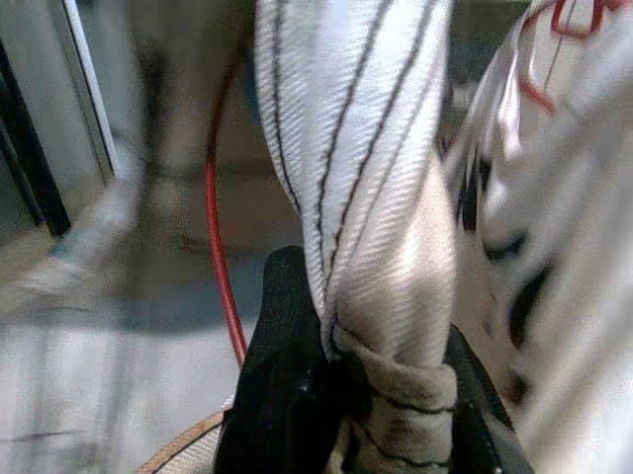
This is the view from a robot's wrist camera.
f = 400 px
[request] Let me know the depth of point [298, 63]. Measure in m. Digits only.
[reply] 0.06
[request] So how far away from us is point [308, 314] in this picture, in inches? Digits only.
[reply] 3
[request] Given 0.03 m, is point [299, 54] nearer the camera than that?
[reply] nope
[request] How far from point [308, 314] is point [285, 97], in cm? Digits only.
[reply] 4
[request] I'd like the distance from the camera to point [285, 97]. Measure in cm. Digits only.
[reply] 6
